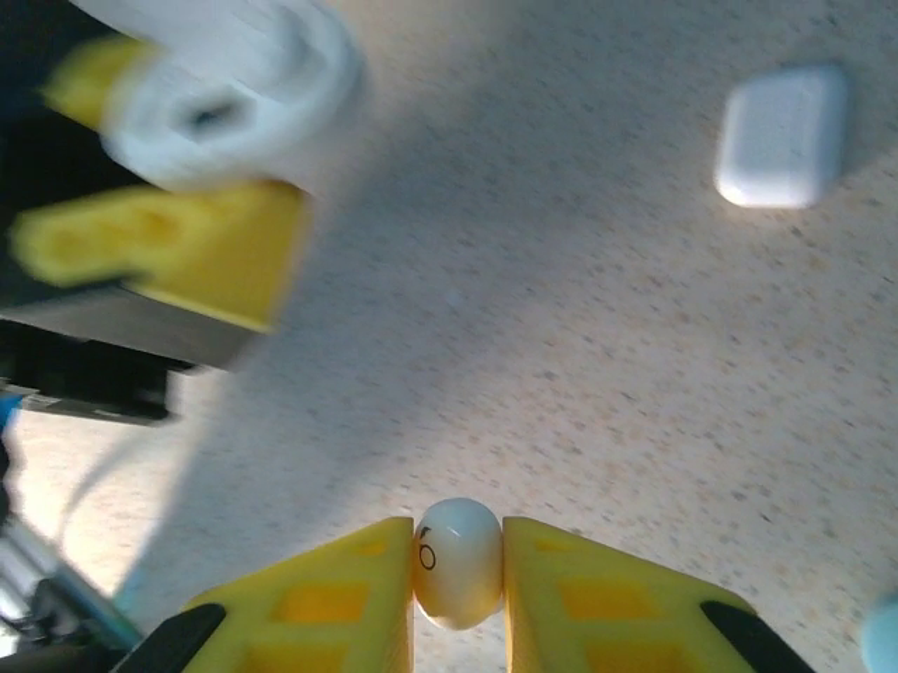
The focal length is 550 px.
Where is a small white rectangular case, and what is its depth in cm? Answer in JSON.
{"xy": [785, 136], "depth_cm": 21.9}
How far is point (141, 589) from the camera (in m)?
0.396
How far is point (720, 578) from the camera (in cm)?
22.1
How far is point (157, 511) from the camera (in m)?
0.403
